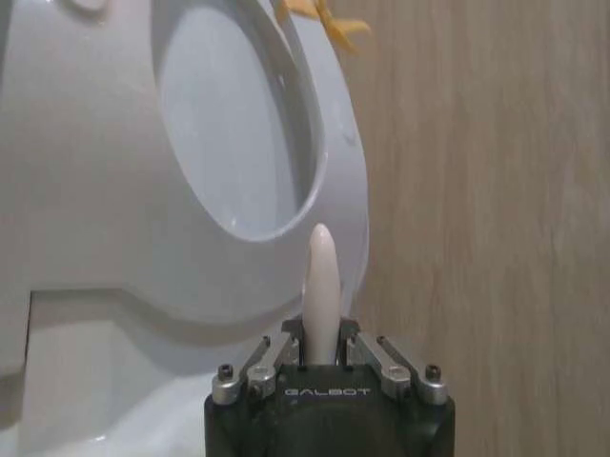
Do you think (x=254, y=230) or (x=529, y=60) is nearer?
(x=254, y=230)

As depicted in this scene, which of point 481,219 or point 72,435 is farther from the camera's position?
point 481,219

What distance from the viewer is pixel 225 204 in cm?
35.3

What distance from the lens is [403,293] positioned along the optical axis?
67.5 centimetres

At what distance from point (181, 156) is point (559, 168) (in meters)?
0.576

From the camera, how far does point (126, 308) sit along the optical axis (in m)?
0.231

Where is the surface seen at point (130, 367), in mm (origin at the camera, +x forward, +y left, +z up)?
(235, 134, -75)

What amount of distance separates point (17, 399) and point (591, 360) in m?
0.656

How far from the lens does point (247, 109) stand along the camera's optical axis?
0.402m

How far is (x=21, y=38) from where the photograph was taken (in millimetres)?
183

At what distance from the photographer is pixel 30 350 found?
0.618 feet

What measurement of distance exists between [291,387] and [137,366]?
169 millimetres

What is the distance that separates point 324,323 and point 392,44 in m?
0.726

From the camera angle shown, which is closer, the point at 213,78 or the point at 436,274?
the point at 213,78

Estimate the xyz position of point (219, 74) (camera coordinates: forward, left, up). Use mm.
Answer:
(382, 107, 151)

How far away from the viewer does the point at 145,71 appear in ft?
0.758

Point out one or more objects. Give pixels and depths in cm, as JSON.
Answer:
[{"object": "toilet brush", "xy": [321, 287], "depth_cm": 17.7}]

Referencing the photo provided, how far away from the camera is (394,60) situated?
746mm
